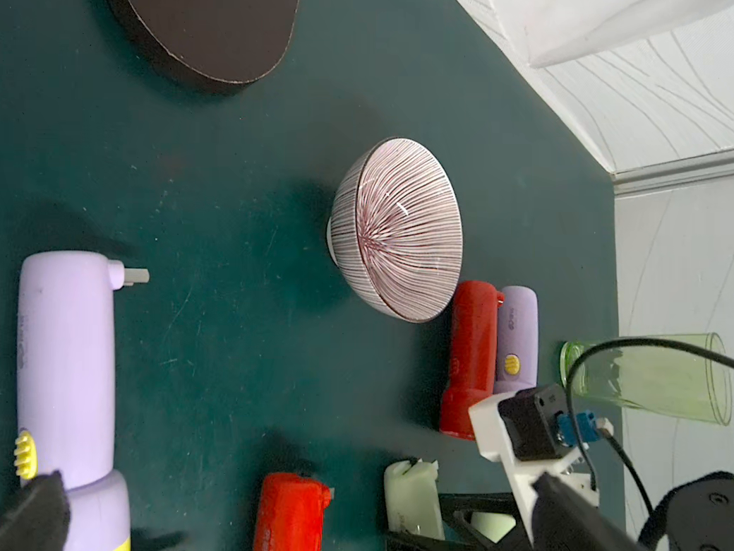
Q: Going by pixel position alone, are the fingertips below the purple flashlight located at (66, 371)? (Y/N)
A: Y
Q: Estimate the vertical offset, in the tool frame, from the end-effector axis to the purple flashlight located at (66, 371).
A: down: 4.0 cm
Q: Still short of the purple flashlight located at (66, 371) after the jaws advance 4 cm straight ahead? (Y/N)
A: Y
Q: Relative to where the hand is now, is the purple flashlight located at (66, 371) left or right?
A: left
